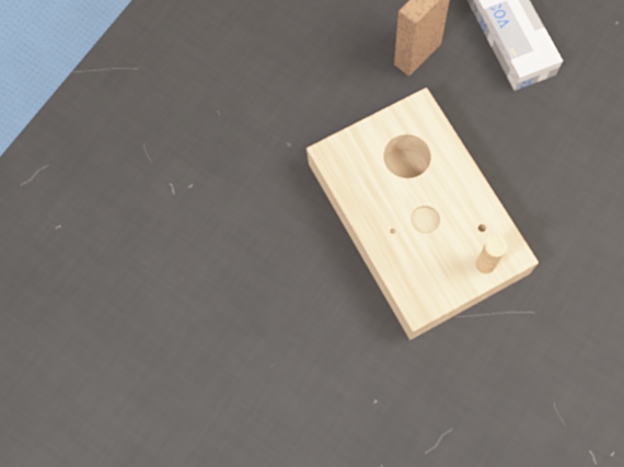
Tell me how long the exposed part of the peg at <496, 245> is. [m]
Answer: 0.048 m
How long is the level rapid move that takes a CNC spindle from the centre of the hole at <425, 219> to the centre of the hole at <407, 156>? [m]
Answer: 0.052 m
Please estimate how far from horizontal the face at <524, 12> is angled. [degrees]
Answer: 0°
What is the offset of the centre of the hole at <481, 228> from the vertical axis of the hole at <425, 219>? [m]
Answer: 0.042 m
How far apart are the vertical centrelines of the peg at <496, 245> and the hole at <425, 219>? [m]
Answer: 0.055 m
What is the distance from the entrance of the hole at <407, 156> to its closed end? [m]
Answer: 0.032 m
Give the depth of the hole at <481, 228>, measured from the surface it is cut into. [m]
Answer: 0.008 m
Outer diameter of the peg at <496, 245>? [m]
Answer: 0.015 m
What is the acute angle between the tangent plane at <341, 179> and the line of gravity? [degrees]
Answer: 90°
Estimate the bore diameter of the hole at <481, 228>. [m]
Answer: 0.007 m
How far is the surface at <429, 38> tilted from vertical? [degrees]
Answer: 0°
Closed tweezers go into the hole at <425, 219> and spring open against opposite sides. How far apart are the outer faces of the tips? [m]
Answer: 0.022 m
